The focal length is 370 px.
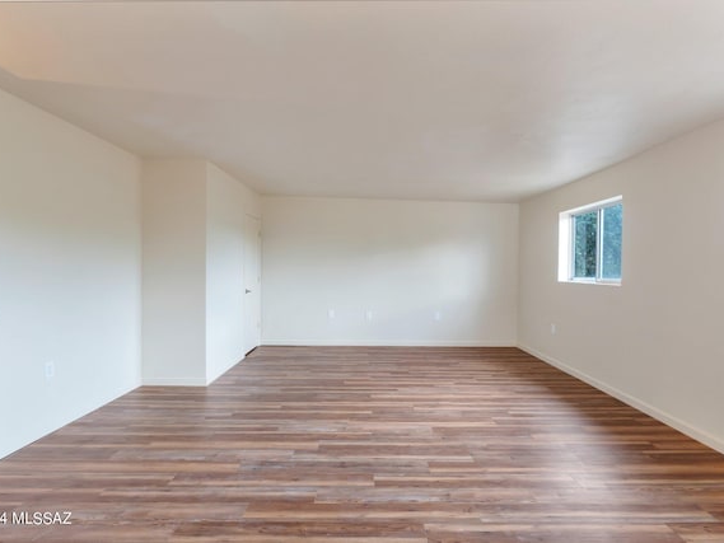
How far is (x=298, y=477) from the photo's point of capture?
87.8 inches

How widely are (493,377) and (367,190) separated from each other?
2936 millimetres

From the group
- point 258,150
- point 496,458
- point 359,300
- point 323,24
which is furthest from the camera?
point 359,300

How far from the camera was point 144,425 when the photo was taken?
296 centimetres

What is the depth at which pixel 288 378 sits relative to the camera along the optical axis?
13.9 feet

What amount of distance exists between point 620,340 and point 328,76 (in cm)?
359

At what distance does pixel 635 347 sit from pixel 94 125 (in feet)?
16.4

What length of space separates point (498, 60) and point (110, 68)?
80.1 inches

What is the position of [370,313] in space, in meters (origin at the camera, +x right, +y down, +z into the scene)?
(0.15, 0.68, 5.97)

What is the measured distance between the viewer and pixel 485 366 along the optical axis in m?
4.76

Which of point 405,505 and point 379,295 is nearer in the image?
point 405,505

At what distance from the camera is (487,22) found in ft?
5.13

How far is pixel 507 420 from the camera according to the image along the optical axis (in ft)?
10.1

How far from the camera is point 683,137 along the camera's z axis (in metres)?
2.86

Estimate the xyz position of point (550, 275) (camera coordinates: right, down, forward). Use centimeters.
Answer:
(257, 5, 502)

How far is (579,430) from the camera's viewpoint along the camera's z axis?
288 centimetres

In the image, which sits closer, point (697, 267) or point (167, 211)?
point (697, 267)

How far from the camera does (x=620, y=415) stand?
3194 mm

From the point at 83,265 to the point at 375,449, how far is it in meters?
2.78

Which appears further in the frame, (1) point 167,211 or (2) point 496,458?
(1) point 167,211

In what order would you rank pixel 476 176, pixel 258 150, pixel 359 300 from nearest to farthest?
pixel 258 150 < pixel 476 176 < pixel 359 300

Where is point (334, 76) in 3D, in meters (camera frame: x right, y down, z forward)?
(-0.15, -1.07, 2.05)

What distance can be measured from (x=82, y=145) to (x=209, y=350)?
2174 mm
